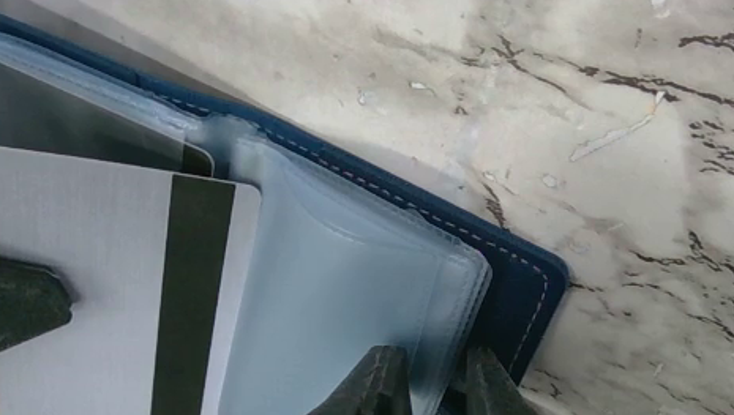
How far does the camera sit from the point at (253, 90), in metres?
0.154 m.

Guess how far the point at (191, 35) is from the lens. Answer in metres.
0.157 m.

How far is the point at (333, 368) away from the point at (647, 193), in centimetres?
8.3 cm.

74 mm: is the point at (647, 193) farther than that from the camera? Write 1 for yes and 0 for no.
1

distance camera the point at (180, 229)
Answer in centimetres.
15.9 cm.

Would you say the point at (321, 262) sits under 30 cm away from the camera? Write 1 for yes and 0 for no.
1

